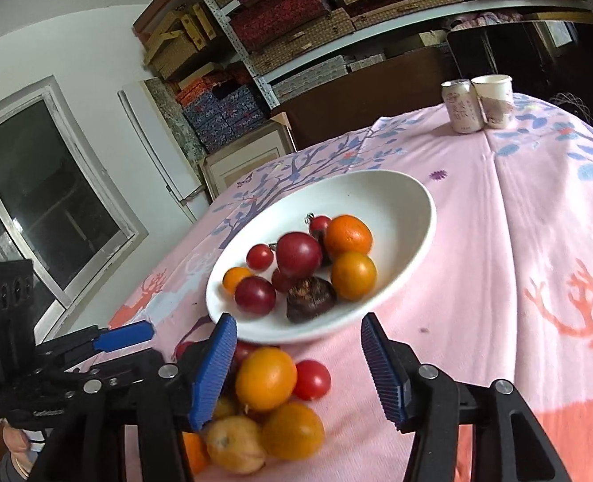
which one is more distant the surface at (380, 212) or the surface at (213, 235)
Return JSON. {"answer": "surface at (213, 235)"}
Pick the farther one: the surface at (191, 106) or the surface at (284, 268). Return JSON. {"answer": "surface at (191, 106)"}
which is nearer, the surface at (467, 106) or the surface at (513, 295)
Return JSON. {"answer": "surface at (513, 295)"}
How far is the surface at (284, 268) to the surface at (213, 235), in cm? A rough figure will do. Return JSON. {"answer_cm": 35}
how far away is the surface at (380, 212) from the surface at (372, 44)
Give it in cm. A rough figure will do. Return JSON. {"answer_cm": 121}
